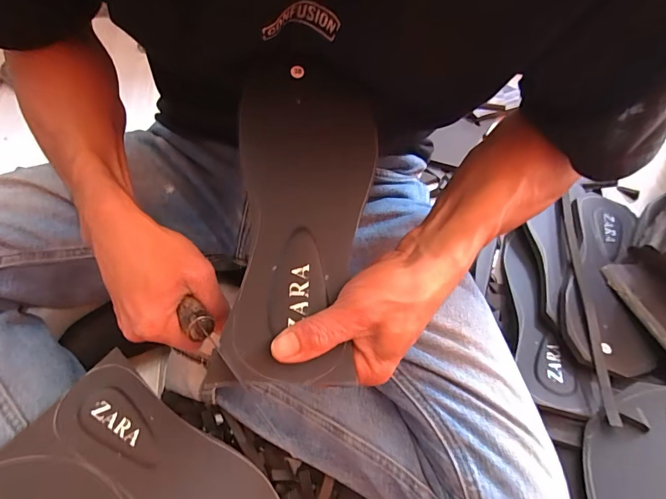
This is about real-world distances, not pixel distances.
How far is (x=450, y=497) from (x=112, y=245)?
0.30 m

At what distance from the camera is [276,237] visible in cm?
26.6

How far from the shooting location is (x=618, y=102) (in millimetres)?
275

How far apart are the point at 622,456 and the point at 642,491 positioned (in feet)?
0.09

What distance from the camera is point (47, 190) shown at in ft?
1.16

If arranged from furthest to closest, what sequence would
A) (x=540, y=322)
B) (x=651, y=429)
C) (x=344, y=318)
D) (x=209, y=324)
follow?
(x=540, y=322) > (x=651, y=429) > (x=209, y=324) > (x=344, y=318)

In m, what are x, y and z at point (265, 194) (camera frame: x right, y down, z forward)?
(-0.049, -0.039, 0.274)

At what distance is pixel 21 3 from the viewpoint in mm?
266

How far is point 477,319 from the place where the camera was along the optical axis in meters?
0.37

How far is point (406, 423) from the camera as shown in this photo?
332 mm

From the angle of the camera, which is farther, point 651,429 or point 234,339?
point 651,429

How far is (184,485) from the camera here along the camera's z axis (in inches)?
12.64

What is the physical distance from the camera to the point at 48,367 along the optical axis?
335 millimetres

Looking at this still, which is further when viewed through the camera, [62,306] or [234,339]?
[62,306]

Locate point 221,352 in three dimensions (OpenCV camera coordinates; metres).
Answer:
(-0.069, 0.063, 0.236)

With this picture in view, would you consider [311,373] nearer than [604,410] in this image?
Yes

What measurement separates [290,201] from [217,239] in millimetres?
147

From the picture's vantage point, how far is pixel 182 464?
326 mm

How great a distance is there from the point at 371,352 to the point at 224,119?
0.26 meters

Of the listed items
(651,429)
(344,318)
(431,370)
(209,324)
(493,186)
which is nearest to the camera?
(344,318)

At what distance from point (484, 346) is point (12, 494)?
390 mm

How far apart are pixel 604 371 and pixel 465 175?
0.25 meters

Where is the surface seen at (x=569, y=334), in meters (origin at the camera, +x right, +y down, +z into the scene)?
(0.245, 0.090, 0.441)
